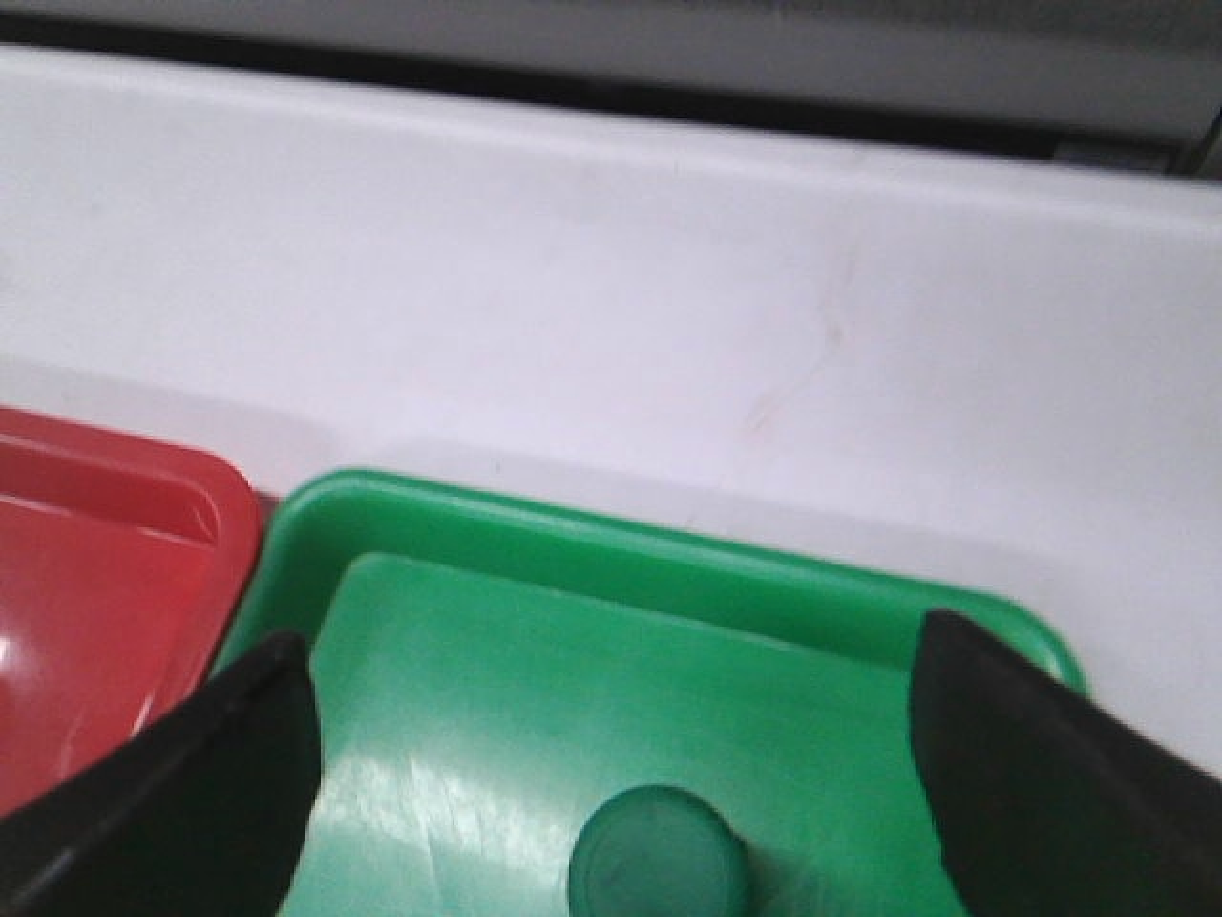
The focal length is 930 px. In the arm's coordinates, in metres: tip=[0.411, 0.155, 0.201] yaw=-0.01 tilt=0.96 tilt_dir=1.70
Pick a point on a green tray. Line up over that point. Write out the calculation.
Green tray: at (524, 663)
Going straight down, the gripper lands at: (721, 842)
Error right in the image ≈ -0.066 m
Error up in the image ≈ 0.069 m
Image right, in the arm's axes = (cos(yaw), sin(yaw)) = (cos(-0.01), sin(-0.01)) = (1.000, -0.010)
Image up, in the arm's axes = (-sin(yaw), cos(yaw)) = (0.010, 1.000)
Move = error right * image right + error up * image up = -0.066 * (1.000, -0.010) + 0.069 * (0.010, 1.000) = (-0.065, 0.070) m
Target = tip + move = (0.411, 0.155) + (-0.065, 0.070) = (0.346, 0.225) m
Length of the move = sqrt((-0.065)^2 + 0.070^2) = 0.096 m
Lined up before the move (within 0.02 m)? 0.096 >= 0.02, so no
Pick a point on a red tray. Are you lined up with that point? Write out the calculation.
Red tray: at (128, 533)
Going straight down, the gripper lands at: (721, 842)
Error right in the image ≈ -0.203 m
Error up in the image ≈ 0.122 m
Image right, in the arm's axes = (cos(yaw), sin(yaw)) = (cos(-0.01), sin(-0.01)) = (1.000, -0.010)
Image up, in the arm's axes = (-sin(yaw), cos(yaw)) = (0.010, 1.000)
Move = error right * image right + error up * image up = -0.203 * (1.000, -0.010) + 0.122 * (0.010, 1.000) = (-0.202, 0.124) m
Target = tip + move = (0.411, 0.155) + (-0.202, 0.124) = (0.209, 0.279) m
Length of the move = sqrt((-0.202)^2 + 0.124^2) = 0.237 m
Lined up (within 0.02 m)? 0.237 >= 0.02, so no
